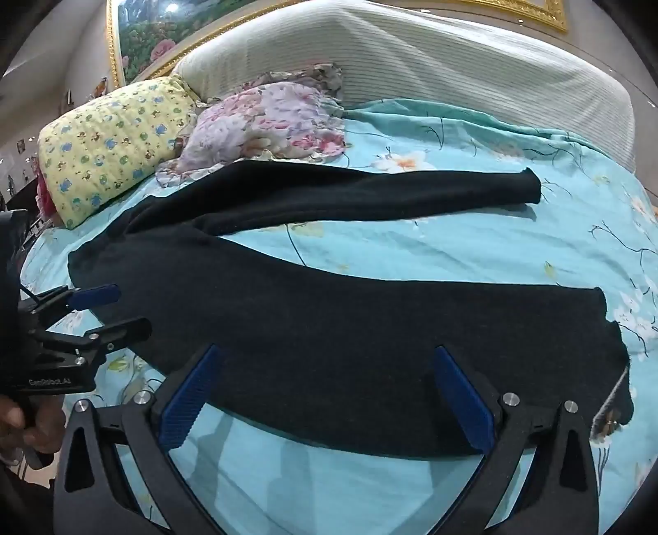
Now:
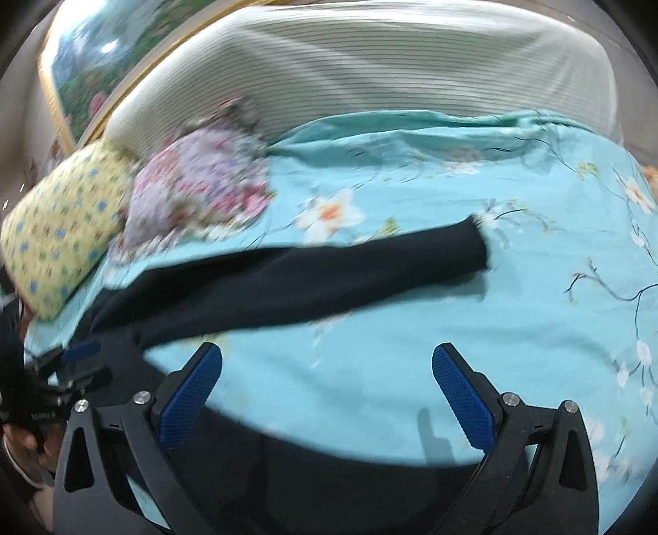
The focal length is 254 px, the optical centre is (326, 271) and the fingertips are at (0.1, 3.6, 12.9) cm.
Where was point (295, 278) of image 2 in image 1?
[388, 188]
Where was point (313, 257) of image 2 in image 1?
[403, 176]
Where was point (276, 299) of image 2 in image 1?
[371, 198]
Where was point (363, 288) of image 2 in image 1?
[450, 196]
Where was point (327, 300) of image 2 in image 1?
[422, 201]
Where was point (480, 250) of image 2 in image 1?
[533, 184]
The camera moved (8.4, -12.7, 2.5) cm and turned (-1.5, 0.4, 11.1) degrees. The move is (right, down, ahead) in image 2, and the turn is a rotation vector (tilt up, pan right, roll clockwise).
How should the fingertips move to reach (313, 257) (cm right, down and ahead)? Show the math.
Same point in image 1: (403, 176)
Lens distortion: too large to triangulate
Estimated depth: about 26.3 cm
Right of the camera = (x - centre x) * depth / focal length = (313 - 326) * 26.3 / 254 = -1.3 cm
Down from the camera = (y - centre y) * depth / focal length = (257 - 271) * 26.3 / 254 = -1.4 cm
From the fingertips = (right, down, depth) - fingertips = (-1.3, -1.4, 26.3) - (0.1, 3.6, 12.9) = (-1.4, -5.0, 13.4) cm
Between the fingers? no
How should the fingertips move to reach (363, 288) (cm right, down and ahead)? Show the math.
Same point in image 1: (450, 196)
Lens distortion: too large to triangulate
Estimated depth: about 21.7 cm
Right of the camera = (x - centre x) * depth / focal length = (363 - 326) * 21.7 / 254 = 3.2 cm
Down from the camera = (y - centre y) * depth / focal length = (288 - 271) * 21.7 / 254 = 1.5 cm
From the fingertips = (right, down, depth) - fingertips = (3.2, 1.5, 21.7) - (0.1, 3.6, 12.9) = (3.1, -2.1, 8.8) cm
Between the fingers? no
